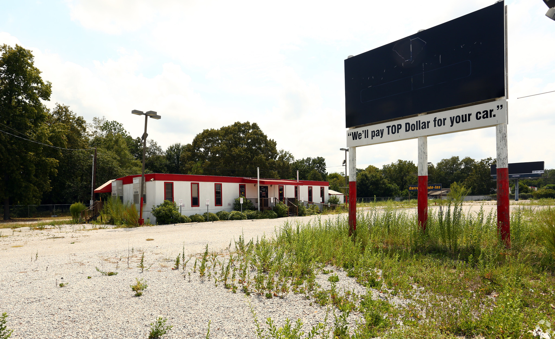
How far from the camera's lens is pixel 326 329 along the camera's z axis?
3523 mm

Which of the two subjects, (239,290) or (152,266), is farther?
(152,266)

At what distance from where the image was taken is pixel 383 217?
877 centimetres

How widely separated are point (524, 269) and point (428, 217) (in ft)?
9.45

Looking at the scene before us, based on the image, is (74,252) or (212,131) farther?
(212,131)

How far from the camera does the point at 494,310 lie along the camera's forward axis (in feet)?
11.3

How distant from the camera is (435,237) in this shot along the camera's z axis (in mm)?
7016

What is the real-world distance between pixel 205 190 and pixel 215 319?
66.5ft

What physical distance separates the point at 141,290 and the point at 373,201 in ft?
156

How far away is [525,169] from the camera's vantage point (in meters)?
56.4

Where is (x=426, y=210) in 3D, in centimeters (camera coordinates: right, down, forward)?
(383, 105, 770)

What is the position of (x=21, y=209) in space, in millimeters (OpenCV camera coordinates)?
(-24269, 3846, 28531)

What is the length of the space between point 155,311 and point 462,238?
21.2 feet

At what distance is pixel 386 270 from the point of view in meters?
5.48

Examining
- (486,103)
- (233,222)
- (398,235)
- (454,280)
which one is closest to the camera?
(454,280)

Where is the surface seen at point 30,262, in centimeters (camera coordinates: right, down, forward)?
(-626, 237, 763)

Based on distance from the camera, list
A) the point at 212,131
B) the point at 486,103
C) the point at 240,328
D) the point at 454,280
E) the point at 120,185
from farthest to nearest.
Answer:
the point at 212,131 > the point at 120,185 > the point at 486,103 > the point at 454,280 > the point at 240,328

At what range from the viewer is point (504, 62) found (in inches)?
246

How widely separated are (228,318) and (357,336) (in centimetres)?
170

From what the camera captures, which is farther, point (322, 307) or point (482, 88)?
point (482, 88)

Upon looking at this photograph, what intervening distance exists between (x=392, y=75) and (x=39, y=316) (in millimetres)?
8880

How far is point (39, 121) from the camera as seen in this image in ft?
92.0

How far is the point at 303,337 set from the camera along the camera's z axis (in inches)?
132
